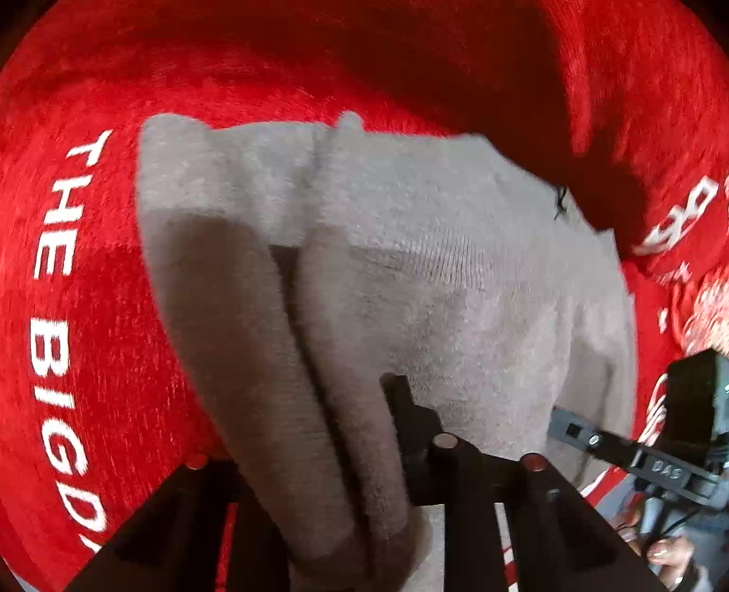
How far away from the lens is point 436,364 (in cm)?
12.4

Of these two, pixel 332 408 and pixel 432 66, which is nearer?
pixel 332 408

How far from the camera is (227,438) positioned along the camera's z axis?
7.3cm

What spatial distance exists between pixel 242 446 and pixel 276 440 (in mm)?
11

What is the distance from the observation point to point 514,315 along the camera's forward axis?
0.464 feet

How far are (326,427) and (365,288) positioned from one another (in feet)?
0.194

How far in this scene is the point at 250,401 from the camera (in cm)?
7.8

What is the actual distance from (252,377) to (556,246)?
20.6cm

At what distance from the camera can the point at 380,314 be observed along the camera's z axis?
0.122 meters

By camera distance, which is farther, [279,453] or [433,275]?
[433,275]

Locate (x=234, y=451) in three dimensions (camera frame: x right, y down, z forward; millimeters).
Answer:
(-38, 46, 71)

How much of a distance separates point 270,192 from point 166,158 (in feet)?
0.167

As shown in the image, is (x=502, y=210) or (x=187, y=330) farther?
(x=502, y=210)

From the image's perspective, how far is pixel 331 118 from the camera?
0.147 meters

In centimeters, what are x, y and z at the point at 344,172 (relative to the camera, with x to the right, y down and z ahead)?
(-1.0, -6.0, 13.2)

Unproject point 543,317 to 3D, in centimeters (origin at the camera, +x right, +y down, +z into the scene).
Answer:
(10.7, 1.2, 15.1)

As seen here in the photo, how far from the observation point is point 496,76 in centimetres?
12.9

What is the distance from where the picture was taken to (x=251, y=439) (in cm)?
7.3

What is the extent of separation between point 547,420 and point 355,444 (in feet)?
0.432

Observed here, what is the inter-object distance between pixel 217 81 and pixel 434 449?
213 mm

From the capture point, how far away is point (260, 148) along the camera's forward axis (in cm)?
11.9
